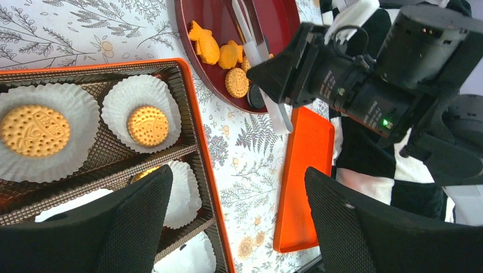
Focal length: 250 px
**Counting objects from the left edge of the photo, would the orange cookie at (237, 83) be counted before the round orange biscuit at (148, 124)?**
no

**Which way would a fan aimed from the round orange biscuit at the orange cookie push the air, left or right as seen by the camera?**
right

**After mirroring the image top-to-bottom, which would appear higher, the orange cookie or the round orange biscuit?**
the round orange biscuit

